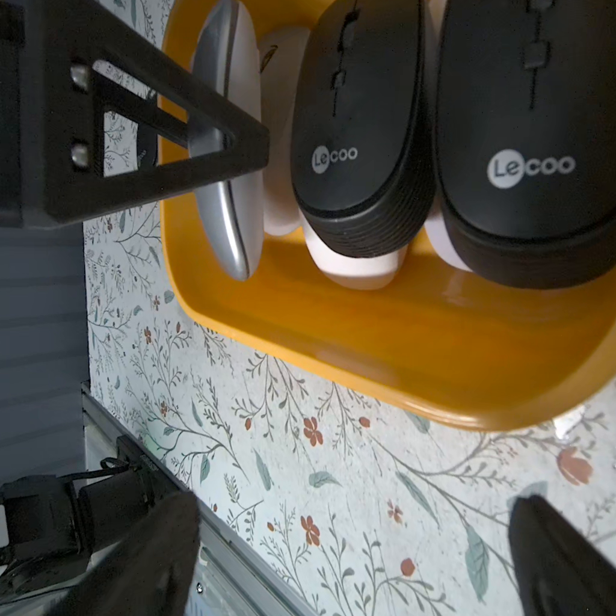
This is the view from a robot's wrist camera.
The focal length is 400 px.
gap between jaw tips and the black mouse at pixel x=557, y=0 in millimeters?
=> 128
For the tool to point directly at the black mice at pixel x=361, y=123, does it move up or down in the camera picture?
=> up
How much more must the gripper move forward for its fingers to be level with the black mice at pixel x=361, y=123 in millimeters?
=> 84
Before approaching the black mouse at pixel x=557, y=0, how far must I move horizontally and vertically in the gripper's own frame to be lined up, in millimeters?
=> 50 right / 102 up
